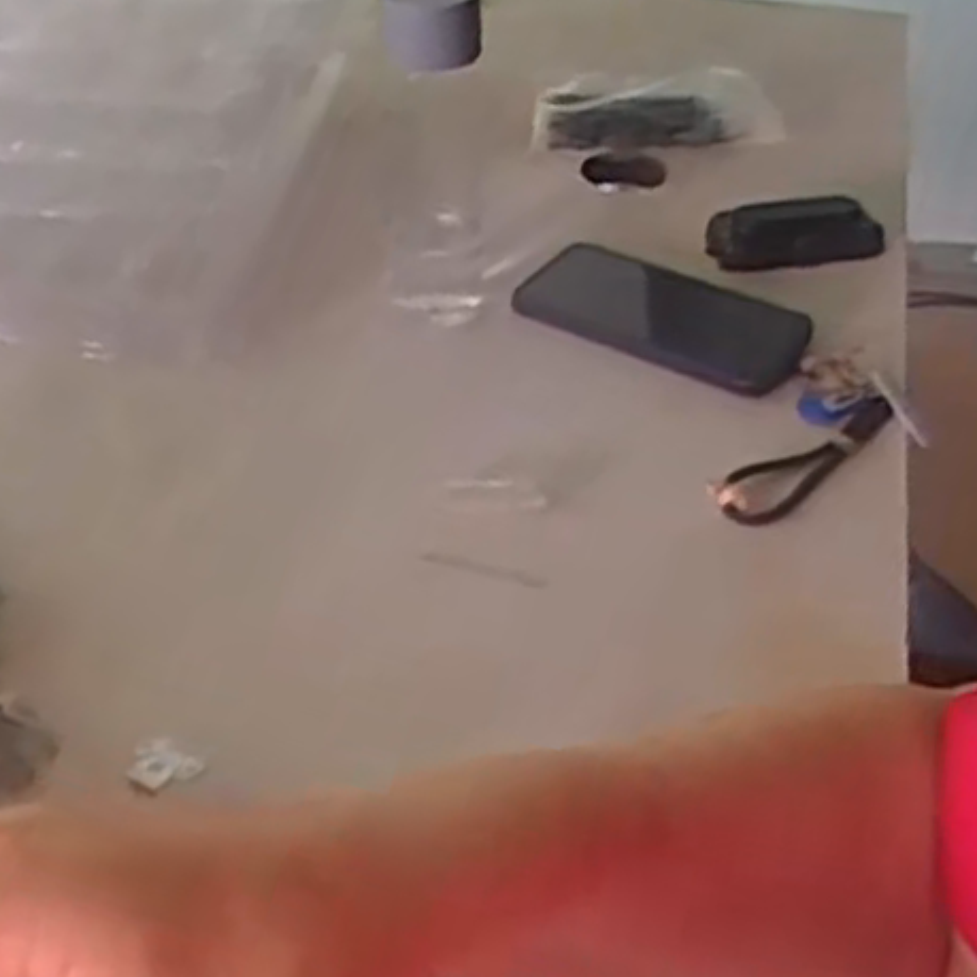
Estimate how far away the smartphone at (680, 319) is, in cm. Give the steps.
Edges: (529, 276), (800, 366)
True size across the view ≈ 16.7 cm
Size in pixels = √((800 - 529)² + (366 - 276)²) = 286 px
Focal length ≈ 1450 px
Depth = focal length · true size / size in pixels = 1450 · 16.7 / 286 = 84.7 cm
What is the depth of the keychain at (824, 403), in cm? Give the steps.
Edges: (711, 492), (904, 391)
True size across the view ≈ 11.3 cm
Size in pixels = √((904 - 711)² + (492 - 391)²) = 218 px
Depth = focal length · true size / size in pixels = 1450 · 11.3 / 218 = 75.2 cm
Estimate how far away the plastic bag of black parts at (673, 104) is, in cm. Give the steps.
Edges: (532, 126), (778, 110)
True size across the view ≈ 18.1 cm
Size in pixels = √((778 - 532)² + (126 - 110)²) = 247 px
Depth = focal length · true size / size in pixels = 1450 · 18.1 / 247 = 106.3 cm
